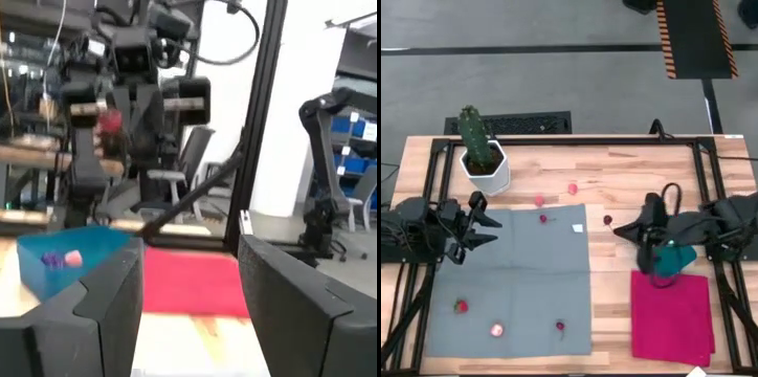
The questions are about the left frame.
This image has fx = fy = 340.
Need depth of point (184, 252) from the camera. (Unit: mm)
The depth is 763 millimeters.
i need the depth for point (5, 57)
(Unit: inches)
Estimated at 148.8 inches.
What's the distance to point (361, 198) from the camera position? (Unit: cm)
That's 379.5 centimeters.
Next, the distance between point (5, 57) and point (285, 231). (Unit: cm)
Roughly 381.8 centimeters in a straight line.
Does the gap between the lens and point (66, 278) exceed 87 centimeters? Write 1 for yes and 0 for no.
0
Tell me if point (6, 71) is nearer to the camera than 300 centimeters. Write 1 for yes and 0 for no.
0
